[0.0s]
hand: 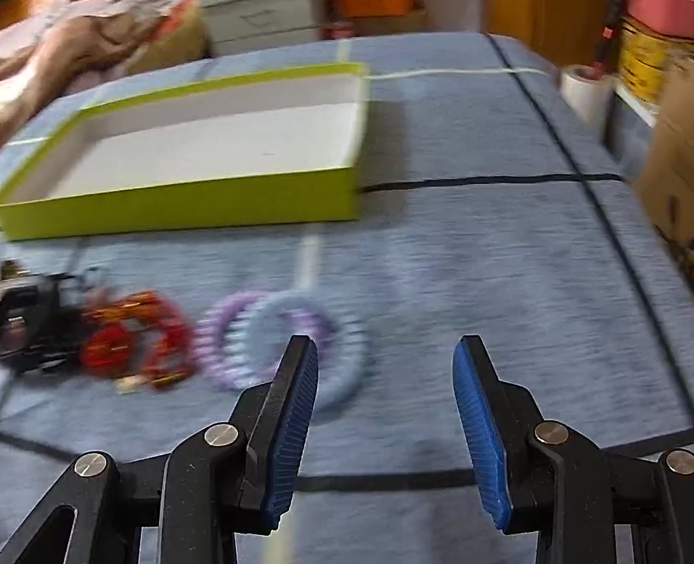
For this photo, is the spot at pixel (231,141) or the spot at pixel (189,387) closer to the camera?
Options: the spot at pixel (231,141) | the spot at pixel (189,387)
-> the spot at pixel (189,387)
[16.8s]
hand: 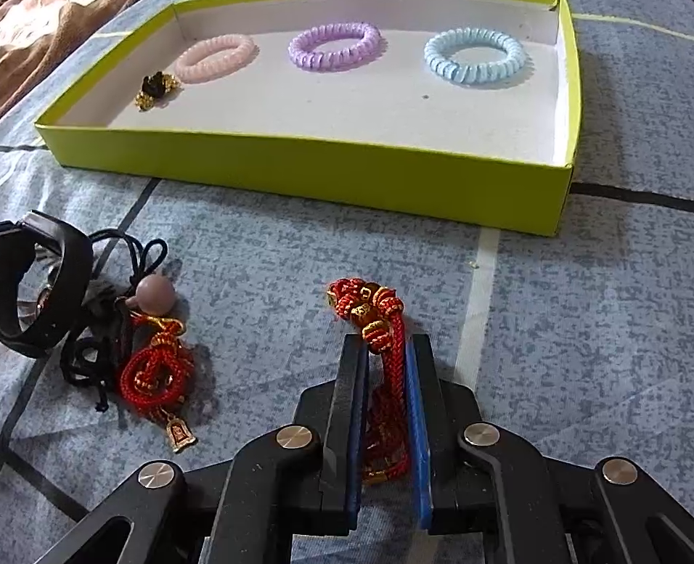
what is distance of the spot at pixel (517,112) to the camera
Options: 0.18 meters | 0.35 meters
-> 0.18 meters
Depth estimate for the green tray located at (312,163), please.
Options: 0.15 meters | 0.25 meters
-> 0.15 meters
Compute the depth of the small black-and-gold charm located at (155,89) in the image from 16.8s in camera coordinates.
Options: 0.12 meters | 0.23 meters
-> 0.23 meters
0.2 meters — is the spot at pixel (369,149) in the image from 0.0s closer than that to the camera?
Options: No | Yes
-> No
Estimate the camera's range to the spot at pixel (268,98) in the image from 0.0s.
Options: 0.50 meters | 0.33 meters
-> 0.33 meters
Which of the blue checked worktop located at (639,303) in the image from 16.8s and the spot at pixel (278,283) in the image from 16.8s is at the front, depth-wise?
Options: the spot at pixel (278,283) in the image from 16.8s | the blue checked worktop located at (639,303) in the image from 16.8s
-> the blue checked worktop located at (639,303) in the image from 16.8s
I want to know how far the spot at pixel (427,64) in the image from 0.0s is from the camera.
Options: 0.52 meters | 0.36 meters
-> 0.36 meters
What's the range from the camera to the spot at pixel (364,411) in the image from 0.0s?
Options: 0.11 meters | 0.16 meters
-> 0.16 meters
